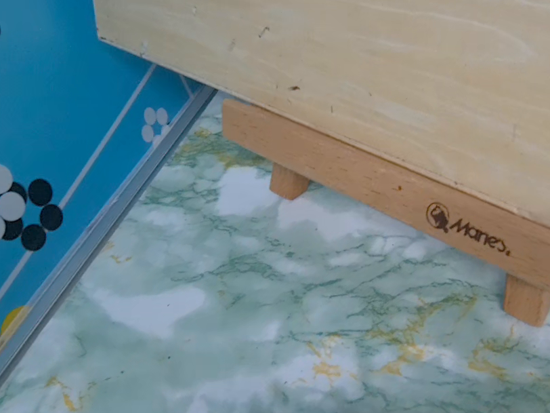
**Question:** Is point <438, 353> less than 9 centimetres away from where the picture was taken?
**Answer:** no

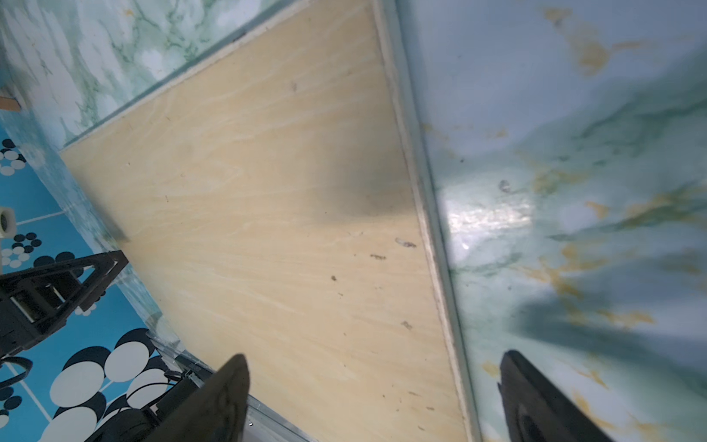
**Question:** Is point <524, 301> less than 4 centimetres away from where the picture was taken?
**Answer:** no

